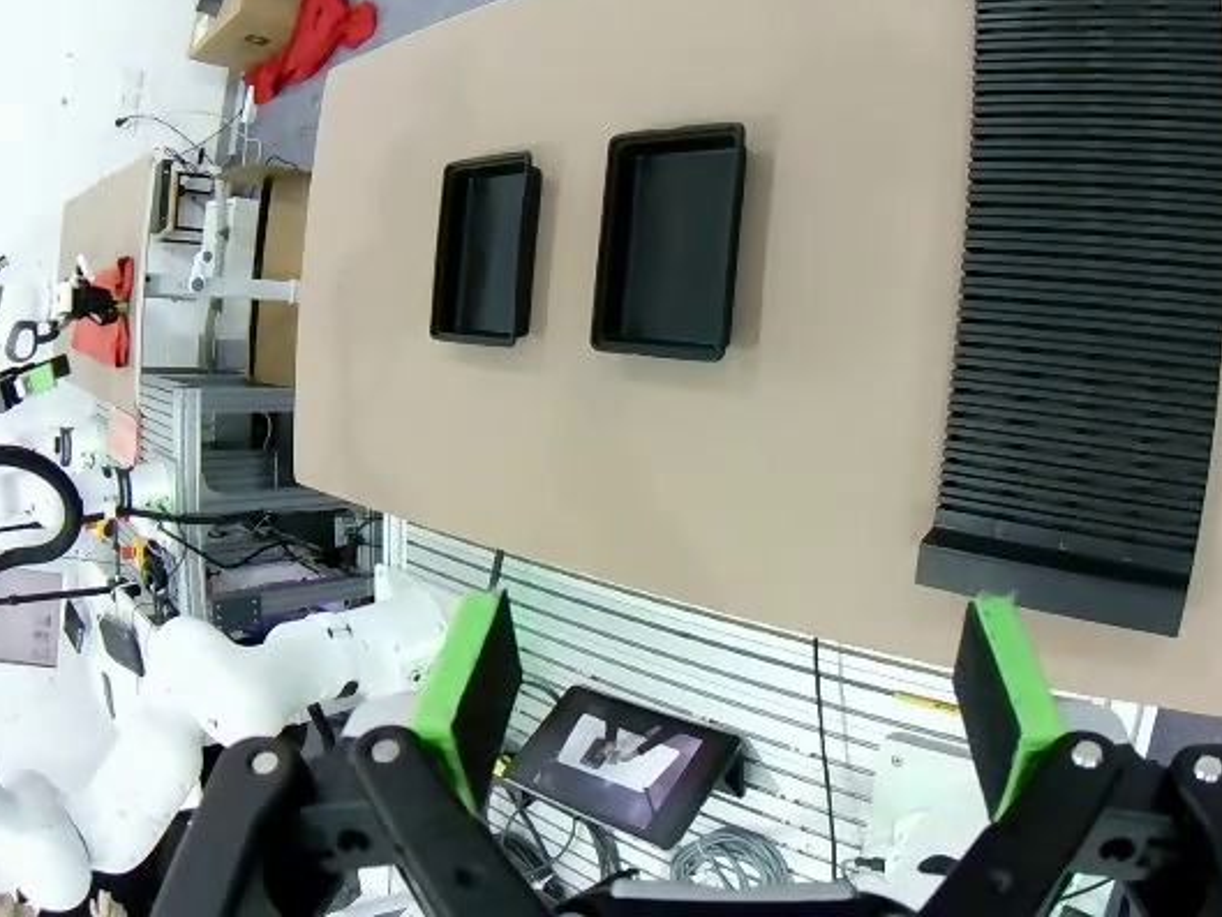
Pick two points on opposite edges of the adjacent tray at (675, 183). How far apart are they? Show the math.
Real size: about 19.1 cm
Opposite edges: (659, 357), (679, 131)
Size in the image = sqrt((679 - 659)^2 + (357 - 131)^2) = 227 px
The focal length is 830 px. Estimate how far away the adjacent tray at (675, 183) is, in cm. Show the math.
Distance = focal length * real size / size in the image = 830 * 19.1 / 227 = 69.8 cm
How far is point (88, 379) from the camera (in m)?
1.803
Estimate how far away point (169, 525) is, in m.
1.687
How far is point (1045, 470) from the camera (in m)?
0.506
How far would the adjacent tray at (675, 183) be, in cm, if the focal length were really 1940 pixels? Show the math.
Distance = focal length * real size / size in the image = 1940 * 19.1 / 227 = 163.2 cm
